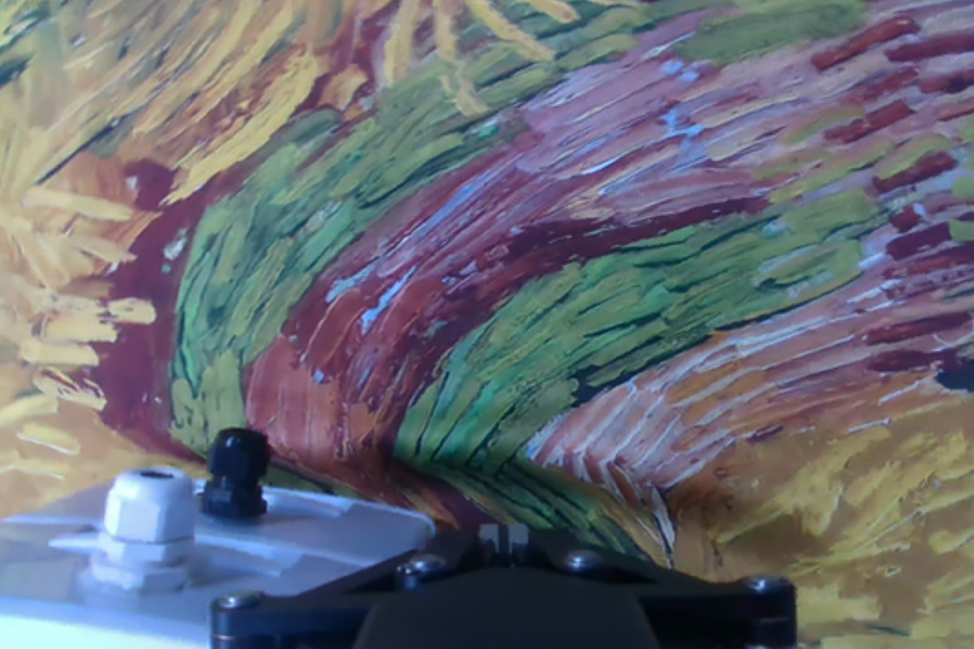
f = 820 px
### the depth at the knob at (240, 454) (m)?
approx. 0.349 m

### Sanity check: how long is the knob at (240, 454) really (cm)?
approx. 3.6 cm

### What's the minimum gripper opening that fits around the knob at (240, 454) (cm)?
approx. 2.1 cm

